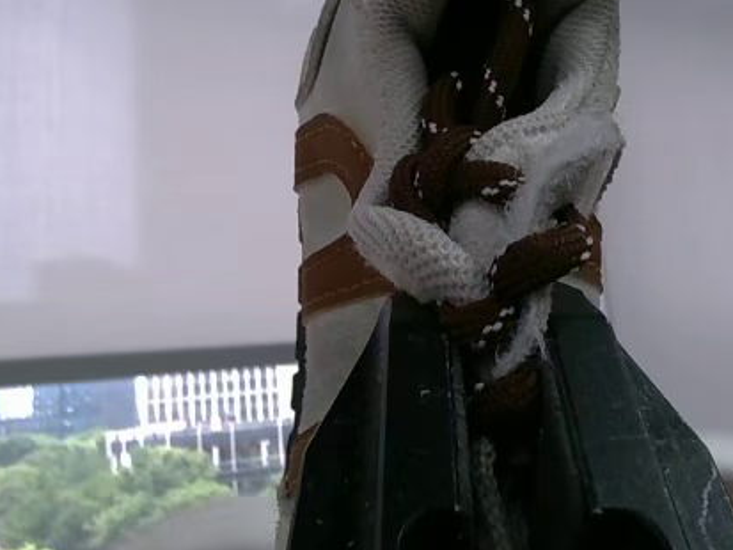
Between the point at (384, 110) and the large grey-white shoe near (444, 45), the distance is 1.4 cm.
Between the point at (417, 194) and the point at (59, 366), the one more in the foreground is the point at (417, 194).
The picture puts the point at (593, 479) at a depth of 6.2 cm.
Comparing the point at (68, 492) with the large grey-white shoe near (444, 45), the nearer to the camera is the large grey-white shoe near (444, 45).
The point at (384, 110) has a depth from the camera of 9.3 cm.
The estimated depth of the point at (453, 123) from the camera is 9.0 cm.
